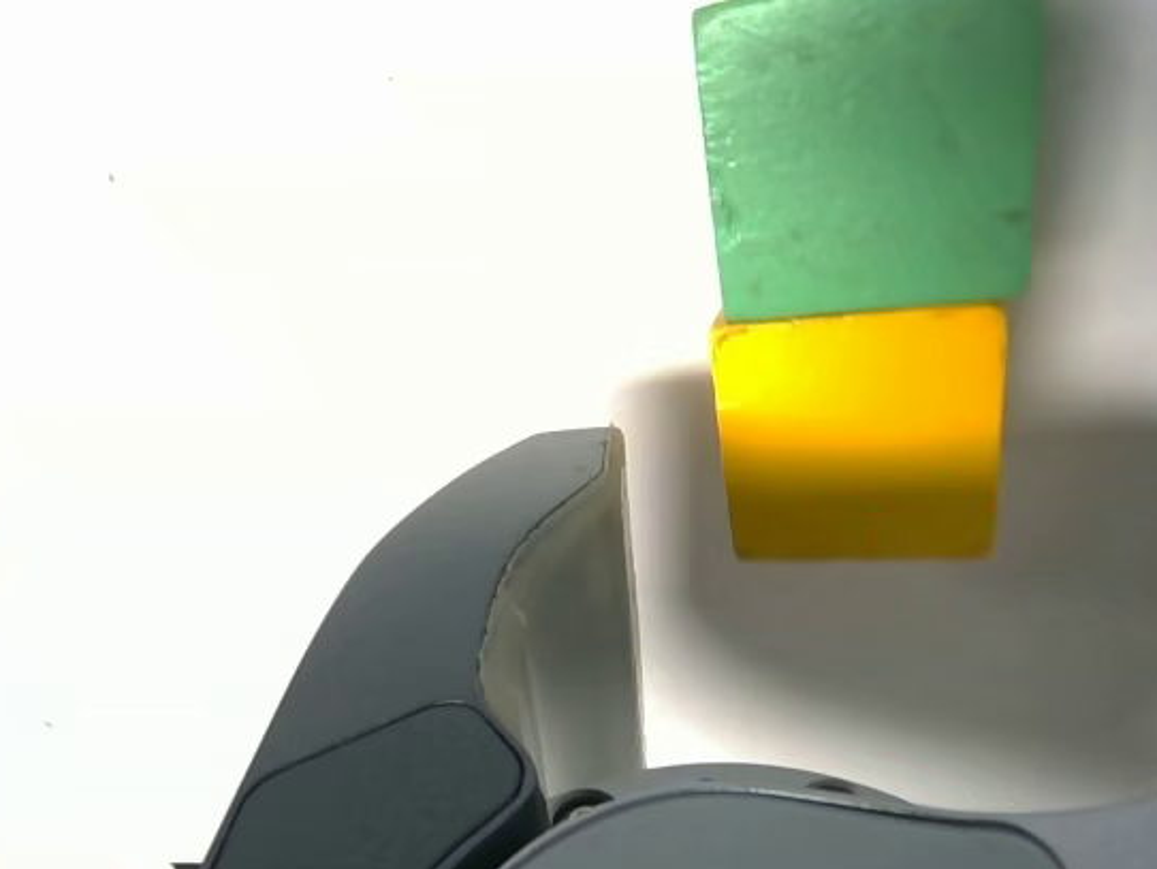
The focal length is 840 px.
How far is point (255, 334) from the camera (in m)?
0.189
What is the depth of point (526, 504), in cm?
9.9
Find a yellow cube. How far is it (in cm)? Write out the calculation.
Location: (861, 417)
Opposite edges: (720, 432), (1002, 432)
Size in the image = 1002 - 720 = 282 px
True size ~ 3.9 cm
Depth = focal length * true size / size in the image = 840 * 3.9 / 282 = 11.6 cm
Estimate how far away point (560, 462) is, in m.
0.108
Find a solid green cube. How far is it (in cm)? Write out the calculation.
Location: (869, 127)
Opposite edges: (707, 160), (1034, 160)
Size in the image = 1034 - 707 = 327 px
True size ~ 4.1 cm
Depth = focal length * true size / size in the image = 840 * 4.1 / 327 = 10.5 cm
